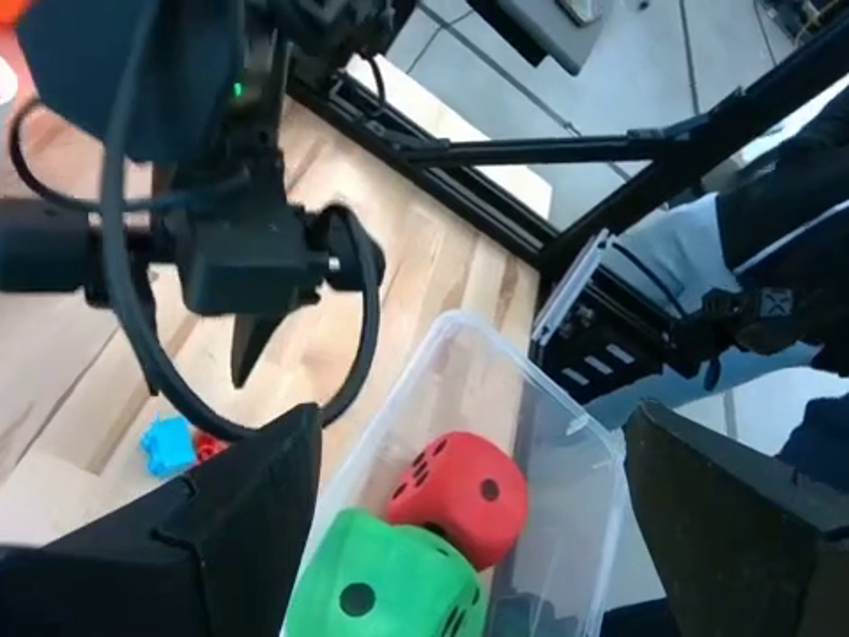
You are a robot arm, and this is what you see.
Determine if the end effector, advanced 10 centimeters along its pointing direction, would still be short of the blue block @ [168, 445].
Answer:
yep
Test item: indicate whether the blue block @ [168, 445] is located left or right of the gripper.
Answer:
left
